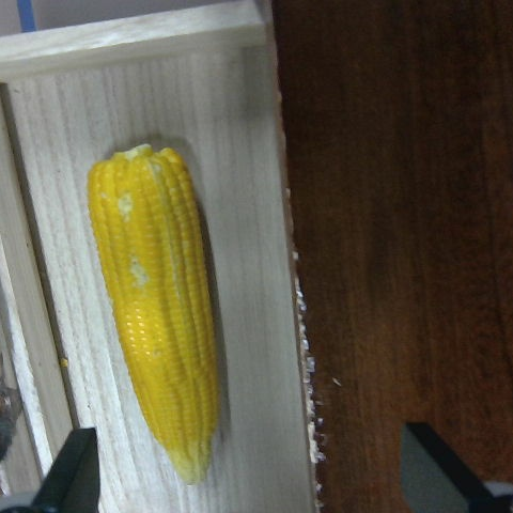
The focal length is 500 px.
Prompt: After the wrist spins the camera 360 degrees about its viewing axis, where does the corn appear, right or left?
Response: left

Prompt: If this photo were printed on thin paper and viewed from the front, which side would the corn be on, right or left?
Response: left

